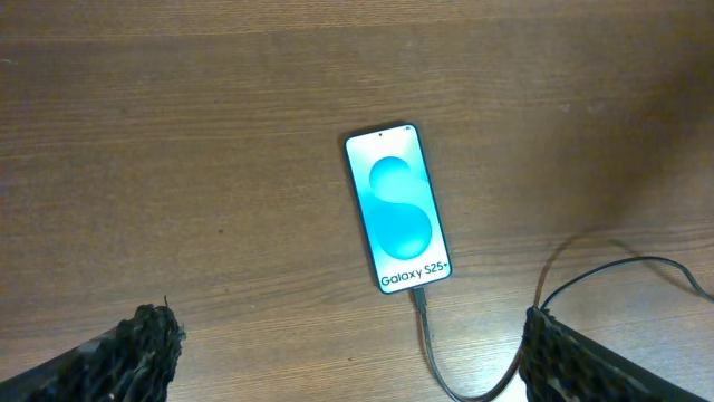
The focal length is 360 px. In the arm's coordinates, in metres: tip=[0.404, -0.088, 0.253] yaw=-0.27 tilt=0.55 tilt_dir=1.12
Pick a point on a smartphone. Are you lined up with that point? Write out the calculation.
Smartphone: pixel (385, 156)
Where the gripper would land: (327, 258)
Error right in the picture ≈ 0.055 m
Error up in the picture ≈ 0.099 m
Picture right, in the arm's axes = (cos(yaw), sin(yaw)) = (cos(-0.27), sin(-0.27)) = (0.964, -0.267)
Picture up, in the arm's axes = (-sin(yaw), cos(yaw)) = (0.267, 0.964)
Move = error right × picture right + error up × picture up = 0.055 × (0.964, -0.267) + 0.099 × (0.267, 0.964) = (0.079, 0.081) m
Goal = tip + move = (0.404, -0.088) + (0.079, 0.081) = (0.483, -0.007) m
Length of the move = √(0.079² + 0.081²) = 0.113 m
Lined up (within 0.02 m)? 0.113 ≥ 0.02, so no
